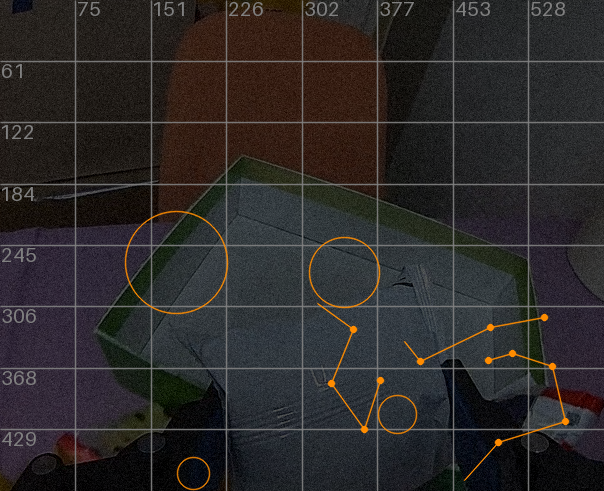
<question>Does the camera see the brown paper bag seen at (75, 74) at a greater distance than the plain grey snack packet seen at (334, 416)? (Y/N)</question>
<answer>Y</answer>
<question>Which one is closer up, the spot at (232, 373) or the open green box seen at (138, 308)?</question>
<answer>spot at (232, 373)</answer>
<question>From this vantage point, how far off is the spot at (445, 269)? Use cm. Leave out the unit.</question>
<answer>34.8</answer>
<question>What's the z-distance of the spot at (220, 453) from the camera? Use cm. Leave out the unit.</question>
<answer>8.5</answer>
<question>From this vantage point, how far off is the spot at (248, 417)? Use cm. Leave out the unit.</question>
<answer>9.0</answer>
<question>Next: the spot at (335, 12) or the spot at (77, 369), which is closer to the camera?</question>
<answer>spot at (77, 369)</answer>
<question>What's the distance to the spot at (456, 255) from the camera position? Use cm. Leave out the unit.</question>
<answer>33.5</answer>
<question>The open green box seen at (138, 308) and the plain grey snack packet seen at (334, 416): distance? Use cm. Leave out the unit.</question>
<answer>19.1</answer>
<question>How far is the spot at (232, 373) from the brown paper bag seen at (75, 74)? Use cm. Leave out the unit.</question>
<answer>64.2</answer>
